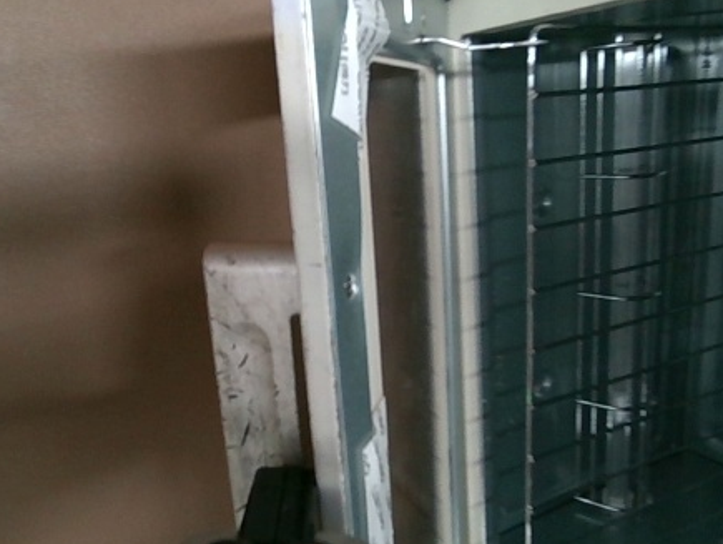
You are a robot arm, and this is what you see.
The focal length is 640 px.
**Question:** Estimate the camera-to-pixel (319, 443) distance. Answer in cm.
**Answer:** 13.5 cm

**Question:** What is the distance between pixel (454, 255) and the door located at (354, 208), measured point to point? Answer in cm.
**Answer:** 14.8 cm

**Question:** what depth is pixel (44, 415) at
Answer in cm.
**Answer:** 25.4 cm

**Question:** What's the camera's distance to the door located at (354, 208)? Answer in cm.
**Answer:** 14.1 cm

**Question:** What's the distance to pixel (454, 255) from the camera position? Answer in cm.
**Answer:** 28.3 cm

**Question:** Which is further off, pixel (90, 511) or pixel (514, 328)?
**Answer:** pixel (514, 328)

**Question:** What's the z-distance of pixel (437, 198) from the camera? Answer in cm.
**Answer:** 27.7 cm

